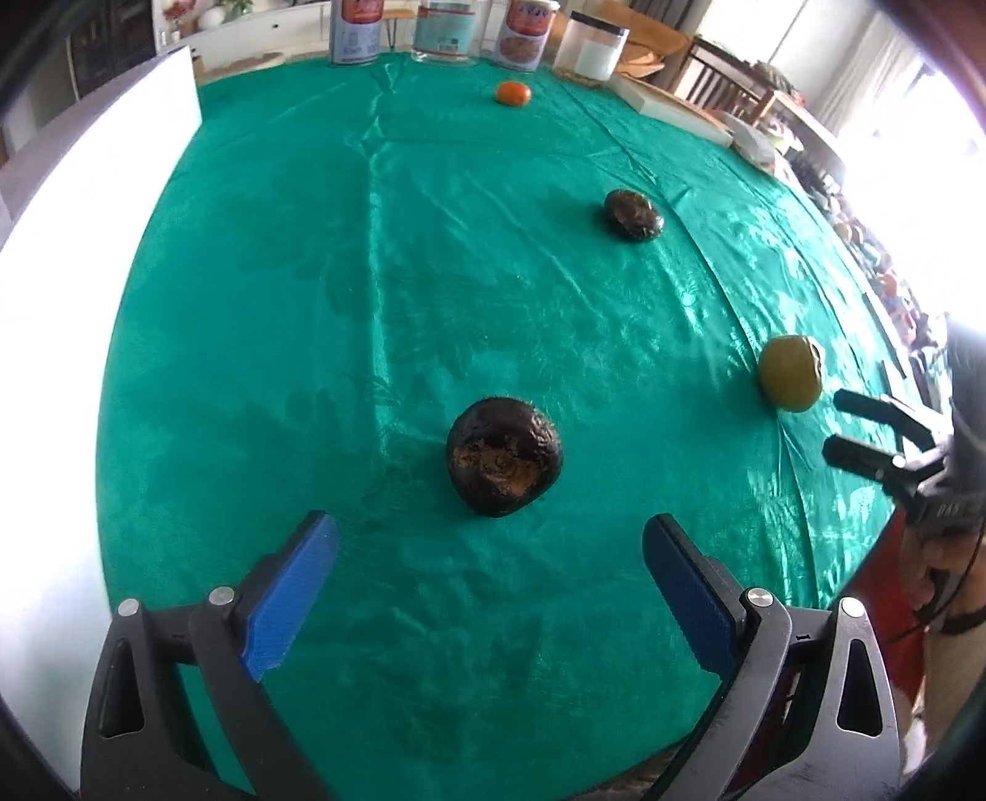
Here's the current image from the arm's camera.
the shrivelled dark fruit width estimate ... 1.6 inches.
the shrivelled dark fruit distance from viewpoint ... 4.9 inches.
